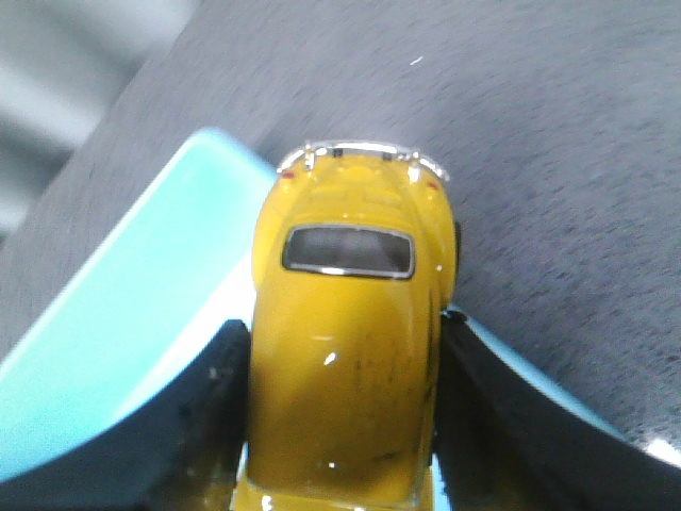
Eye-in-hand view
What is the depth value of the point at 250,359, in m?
0.099 meters
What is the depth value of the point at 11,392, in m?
0.262 meters
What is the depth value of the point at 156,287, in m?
0.289 meters
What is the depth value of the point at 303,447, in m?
0.095 meters
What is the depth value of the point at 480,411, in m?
0.079 meters
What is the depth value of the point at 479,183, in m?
0.313 meters
